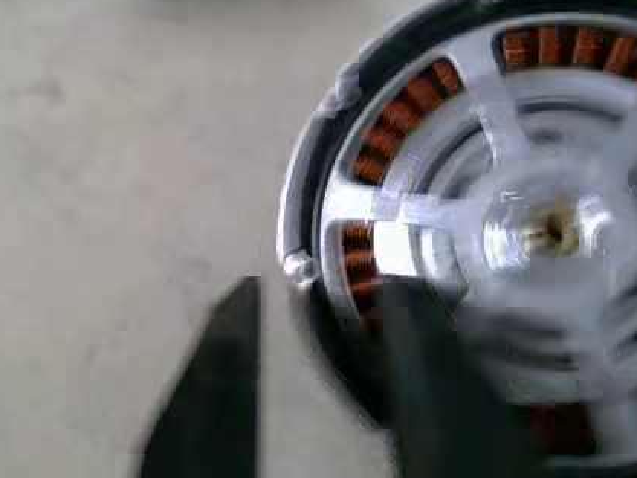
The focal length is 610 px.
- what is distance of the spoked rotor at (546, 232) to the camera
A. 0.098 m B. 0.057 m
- A. 0.098 m
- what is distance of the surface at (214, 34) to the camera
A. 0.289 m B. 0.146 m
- B. 0.146 m
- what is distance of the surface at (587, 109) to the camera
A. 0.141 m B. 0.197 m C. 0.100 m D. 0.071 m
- C. 0.100 m
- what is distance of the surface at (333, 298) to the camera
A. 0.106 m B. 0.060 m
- A. 0.106 m
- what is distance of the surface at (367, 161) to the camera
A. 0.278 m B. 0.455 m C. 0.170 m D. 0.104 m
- D. 0.104 m
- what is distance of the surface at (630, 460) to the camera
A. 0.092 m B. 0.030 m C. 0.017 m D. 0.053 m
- A. 0.092 m
